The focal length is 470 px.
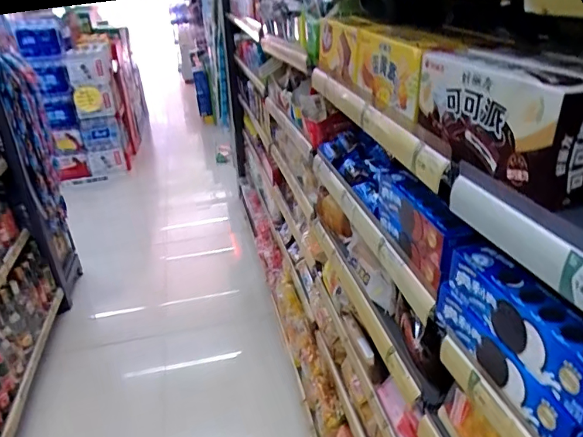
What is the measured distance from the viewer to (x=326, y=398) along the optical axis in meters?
1.263

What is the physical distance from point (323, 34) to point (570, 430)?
33.53 inches

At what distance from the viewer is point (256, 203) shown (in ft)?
7.413

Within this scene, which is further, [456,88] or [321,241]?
[321,241]

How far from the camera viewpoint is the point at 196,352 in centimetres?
228.8

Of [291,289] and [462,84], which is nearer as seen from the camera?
[462,84]

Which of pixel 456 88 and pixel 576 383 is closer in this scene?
pixel 576 383

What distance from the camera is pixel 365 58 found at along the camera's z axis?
2.559 ft

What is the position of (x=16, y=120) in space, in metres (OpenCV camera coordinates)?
(-0.918, -0.326, 1.562)

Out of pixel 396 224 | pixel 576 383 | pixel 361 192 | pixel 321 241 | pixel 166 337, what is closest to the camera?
pixel 576 383

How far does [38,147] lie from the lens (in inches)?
66.72

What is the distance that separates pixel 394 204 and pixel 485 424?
12.70 inches

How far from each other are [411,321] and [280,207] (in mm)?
1182

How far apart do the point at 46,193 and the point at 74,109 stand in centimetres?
97.8

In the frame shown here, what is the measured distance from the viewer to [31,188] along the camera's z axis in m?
1.707

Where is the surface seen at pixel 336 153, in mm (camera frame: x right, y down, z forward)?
(103, -149, 1067)

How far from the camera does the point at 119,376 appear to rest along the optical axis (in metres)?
2.014

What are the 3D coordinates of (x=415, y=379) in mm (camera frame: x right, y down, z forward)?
(192, 248, 724)

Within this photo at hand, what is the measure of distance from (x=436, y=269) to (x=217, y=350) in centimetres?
176.5

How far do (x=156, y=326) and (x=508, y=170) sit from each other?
1.767m

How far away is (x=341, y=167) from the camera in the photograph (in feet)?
3.276

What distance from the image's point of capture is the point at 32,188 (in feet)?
5.607

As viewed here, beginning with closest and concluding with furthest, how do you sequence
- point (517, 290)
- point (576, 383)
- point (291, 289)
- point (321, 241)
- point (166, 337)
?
point (576, 383)
point (517, 290)
point (321, 241)
point (291, 289)
point (166, 337)
